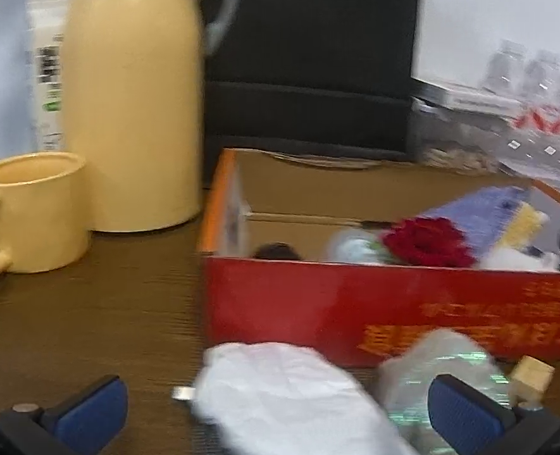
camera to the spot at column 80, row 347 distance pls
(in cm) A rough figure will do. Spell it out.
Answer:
Twenty-six centimetres.
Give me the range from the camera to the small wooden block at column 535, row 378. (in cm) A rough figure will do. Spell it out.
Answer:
Twenty-four centimetres.
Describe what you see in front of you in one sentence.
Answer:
A dark wooden table holds a yellow mug and pitcher, an open red box with a red flower and other odds and ends inside, and a crumpled white tissue or cloth in front, between two gripper fingers with blue pads.
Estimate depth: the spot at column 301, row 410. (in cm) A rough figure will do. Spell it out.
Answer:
Nineteen centimetres.
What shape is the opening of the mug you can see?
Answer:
The mug's opening is round.
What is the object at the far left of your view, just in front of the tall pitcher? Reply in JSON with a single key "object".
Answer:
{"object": "yellow mug"}
